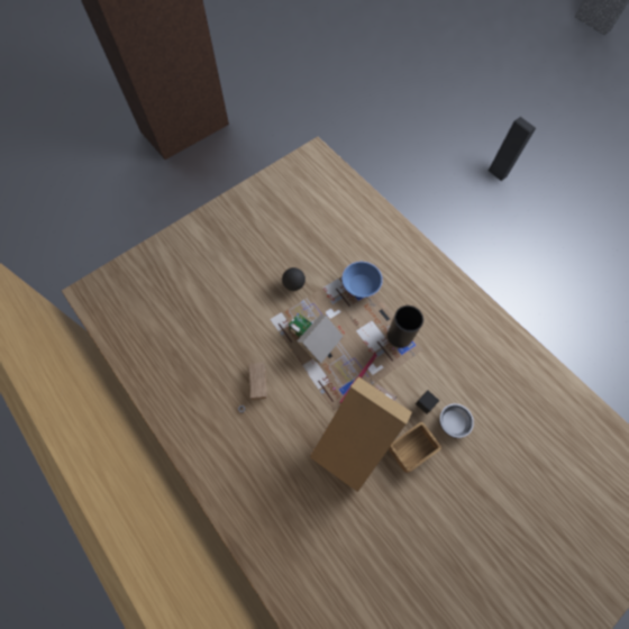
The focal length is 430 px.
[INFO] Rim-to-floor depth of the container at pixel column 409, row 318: 11.5 cm
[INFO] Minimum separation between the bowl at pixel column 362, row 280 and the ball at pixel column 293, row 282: 10.2 cm
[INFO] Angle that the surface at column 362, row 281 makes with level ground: 1°
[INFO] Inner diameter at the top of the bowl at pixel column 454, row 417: 7.5 cm
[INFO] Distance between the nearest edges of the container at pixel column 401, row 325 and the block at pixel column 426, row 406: 12.9 cm
